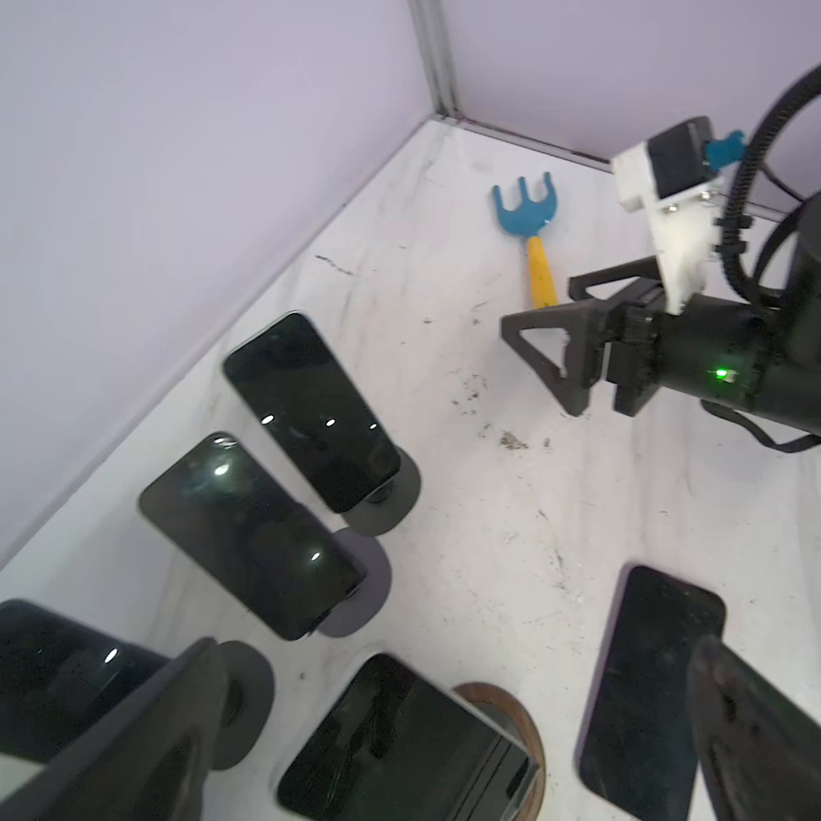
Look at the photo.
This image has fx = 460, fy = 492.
Which is closest to the pincers, the black phone @ (287, 378) or the phone stand @ (373, 517)?
1) the black phone
2) the phone stand
Answer: 1
